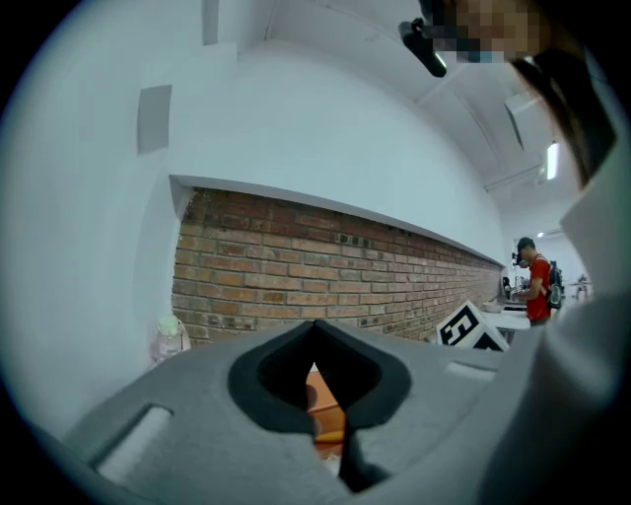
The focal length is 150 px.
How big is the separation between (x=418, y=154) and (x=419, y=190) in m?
0.38

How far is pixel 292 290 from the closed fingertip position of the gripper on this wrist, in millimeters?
525

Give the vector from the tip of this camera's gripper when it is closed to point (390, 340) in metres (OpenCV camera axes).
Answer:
(0.035, -0.003, -0.039)

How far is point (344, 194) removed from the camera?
57.8cm

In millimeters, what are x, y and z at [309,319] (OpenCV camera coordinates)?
(-25, 303, 617)

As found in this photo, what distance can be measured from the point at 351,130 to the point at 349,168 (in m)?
0.27

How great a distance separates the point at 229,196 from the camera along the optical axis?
1.860 ft

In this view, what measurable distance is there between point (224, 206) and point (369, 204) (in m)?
0.62

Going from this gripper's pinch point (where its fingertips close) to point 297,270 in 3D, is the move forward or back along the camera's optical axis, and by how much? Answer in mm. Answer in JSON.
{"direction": "forward", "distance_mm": 519}

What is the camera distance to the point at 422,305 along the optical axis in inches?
34.48

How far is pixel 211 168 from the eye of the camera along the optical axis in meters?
0.42

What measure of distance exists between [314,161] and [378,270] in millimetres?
625

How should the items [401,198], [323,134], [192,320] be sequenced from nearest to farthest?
[192,320] → [323,134] → [401,198]

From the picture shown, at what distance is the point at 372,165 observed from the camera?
0.66 metres

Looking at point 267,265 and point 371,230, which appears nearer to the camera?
point 267,265

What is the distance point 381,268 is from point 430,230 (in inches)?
15.97

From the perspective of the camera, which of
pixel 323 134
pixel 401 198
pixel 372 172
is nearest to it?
pixel 323 134

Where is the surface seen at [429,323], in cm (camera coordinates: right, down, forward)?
(86.3, 55.1, 89.4)

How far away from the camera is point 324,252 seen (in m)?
0.68

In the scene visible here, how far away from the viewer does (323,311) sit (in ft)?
2.11

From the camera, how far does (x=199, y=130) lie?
399 mm

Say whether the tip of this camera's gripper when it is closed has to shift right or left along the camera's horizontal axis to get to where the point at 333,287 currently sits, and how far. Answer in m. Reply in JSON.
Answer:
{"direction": "right", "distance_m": 0.080}

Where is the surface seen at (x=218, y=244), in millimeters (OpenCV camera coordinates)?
(-385, -23, 536)

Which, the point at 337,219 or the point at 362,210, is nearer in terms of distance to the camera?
the point at 362,210

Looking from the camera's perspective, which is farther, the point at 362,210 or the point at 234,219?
the point at 362,210

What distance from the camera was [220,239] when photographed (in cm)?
54.1

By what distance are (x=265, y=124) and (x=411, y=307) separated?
126.7 cm
